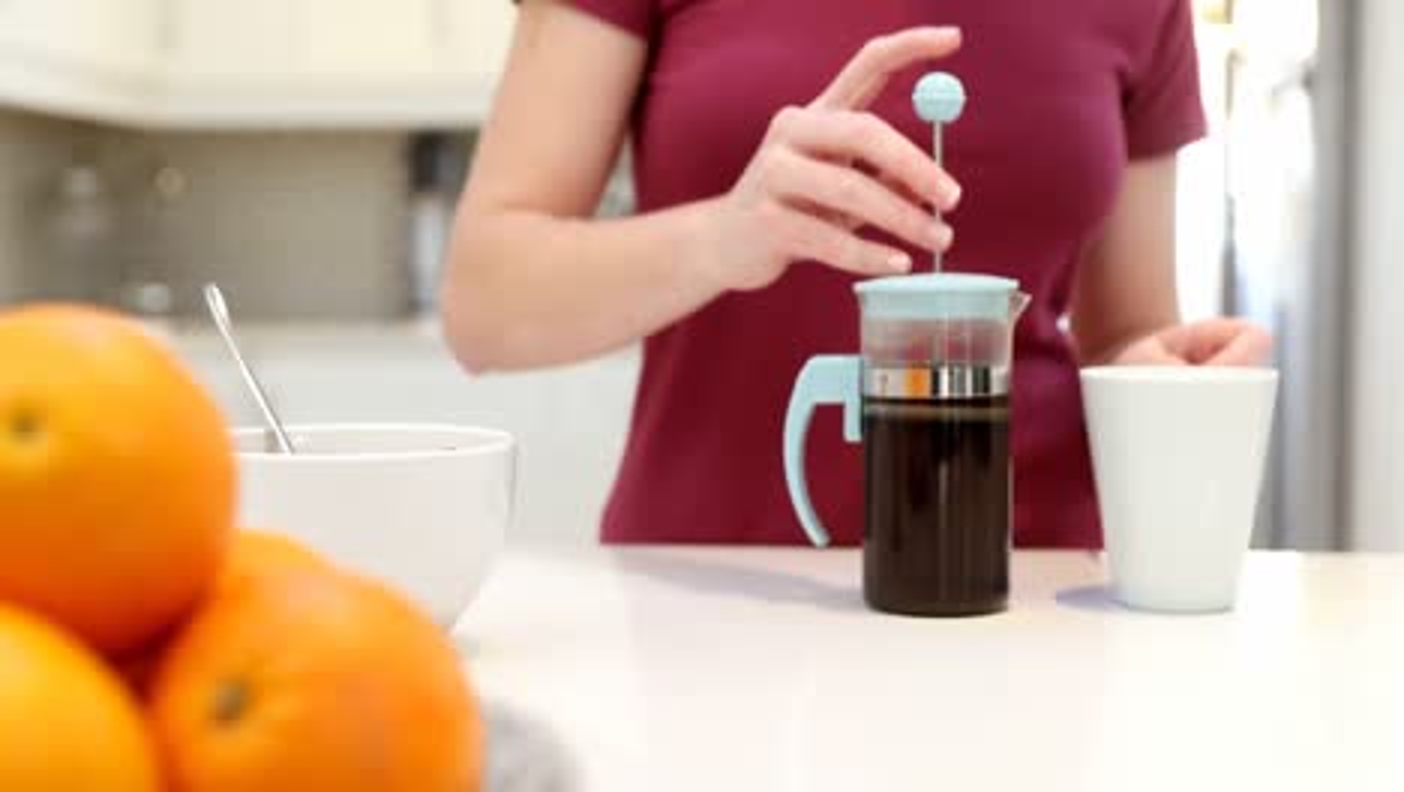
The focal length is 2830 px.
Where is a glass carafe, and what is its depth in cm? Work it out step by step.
Pixel: (925, 439)
Opposite edges: (922, 277), (928, 613)
Apparent size = √((928 − 922)² + (613 − 277)²) = 336 px
Real size ≈ 14.5 cm
Distance from the camera = focal length × real size ÷ apparent size = 2830 × 14.5 ÷ 336 = 122.1 cm
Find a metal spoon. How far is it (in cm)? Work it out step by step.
Pixel: (244, 367)
Opposite edges: (205, 286), (286, 451)
Apparent size = √((286 − 205)² + (451 − 286)²) = 184 px
Real size ≈ 8.0 cm
Distance from the camera = focal length × real size ÷ apparent size = 2830 × 8.0 ÷ 184 = 123.0 cm
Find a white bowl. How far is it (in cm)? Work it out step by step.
Pixel: (388, 502)
Opposite edges: (241, 469), (505, 526)
Apparent size = √((505 − 241)² + (526 − 469)²) = 270 px
Real size ≈ 10.7 cm
Distance from the camera = focal length × real size ÷ apparent size = 2830 × 10.7 ÷ 270 = 112.2 cm
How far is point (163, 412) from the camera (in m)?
0.81
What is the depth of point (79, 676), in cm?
77.9
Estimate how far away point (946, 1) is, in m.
1.52
